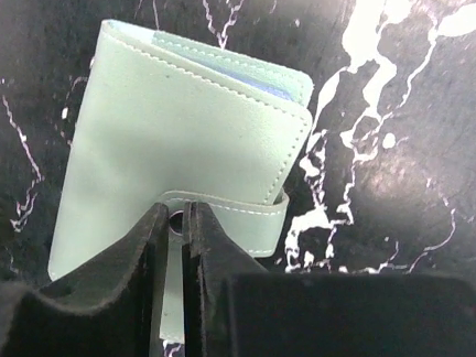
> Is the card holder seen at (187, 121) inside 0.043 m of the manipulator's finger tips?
yes
